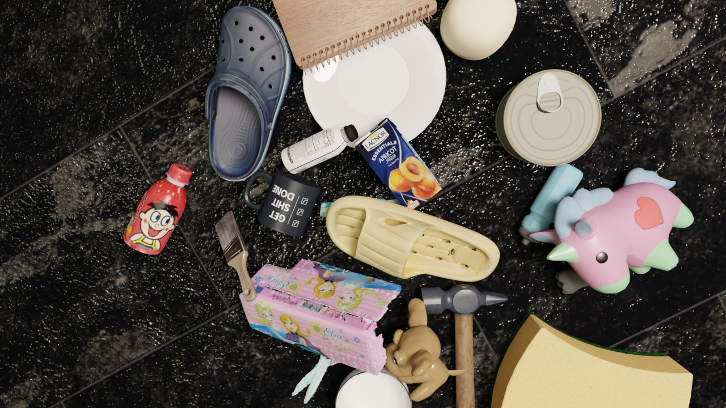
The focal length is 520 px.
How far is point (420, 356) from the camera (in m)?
0.688
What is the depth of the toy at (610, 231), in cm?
71.2
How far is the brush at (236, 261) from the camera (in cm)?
77.5
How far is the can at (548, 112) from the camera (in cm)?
72.8
